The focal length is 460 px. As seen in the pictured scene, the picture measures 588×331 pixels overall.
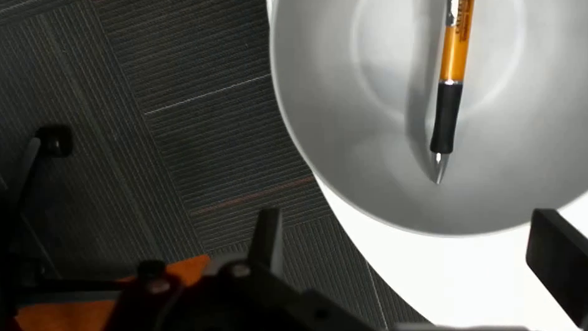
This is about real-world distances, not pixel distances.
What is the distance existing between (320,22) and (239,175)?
2.705 ft

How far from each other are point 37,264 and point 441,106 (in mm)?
968

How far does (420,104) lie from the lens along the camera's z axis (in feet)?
0.820

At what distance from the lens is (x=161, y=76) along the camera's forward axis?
0.954m

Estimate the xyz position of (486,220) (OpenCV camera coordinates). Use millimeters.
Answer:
(89, 26, 208)

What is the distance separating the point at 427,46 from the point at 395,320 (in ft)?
3.339

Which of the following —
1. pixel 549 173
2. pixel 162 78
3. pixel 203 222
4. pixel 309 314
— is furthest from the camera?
pixel 203 222

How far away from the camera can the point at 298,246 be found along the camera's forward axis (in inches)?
42.31

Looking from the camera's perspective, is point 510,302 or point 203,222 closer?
point 510,302

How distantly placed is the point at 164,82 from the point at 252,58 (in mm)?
188

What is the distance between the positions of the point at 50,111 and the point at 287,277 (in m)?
0.634

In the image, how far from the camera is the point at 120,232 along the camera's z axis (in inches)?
42.22

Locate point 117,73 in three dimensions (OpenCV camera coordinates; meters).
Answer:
(-0.357, -0.186, 0.954)

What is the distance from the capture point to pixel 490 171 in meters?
0.232

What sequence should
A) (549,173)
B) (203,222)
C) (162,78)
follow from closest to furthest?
1. (549,173)
2. (162,78)
3. (203,222)

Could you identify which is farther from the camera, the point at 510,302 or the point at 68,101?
the point at 68,101

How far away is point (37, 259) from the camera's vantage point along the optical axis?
3.139ft

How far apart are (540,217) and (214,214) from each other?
0.947m

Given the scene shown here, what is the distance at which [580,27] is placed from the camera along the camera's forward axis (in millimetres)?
221

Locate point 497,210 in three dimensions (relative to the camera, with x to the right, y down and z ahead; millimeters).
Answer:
(96, 21, 211)

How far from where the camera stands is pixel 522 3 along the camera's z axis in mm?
233

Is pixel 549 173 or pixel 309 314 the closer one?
pixel 309 314

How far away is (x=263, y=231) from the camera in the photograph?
13.7cm
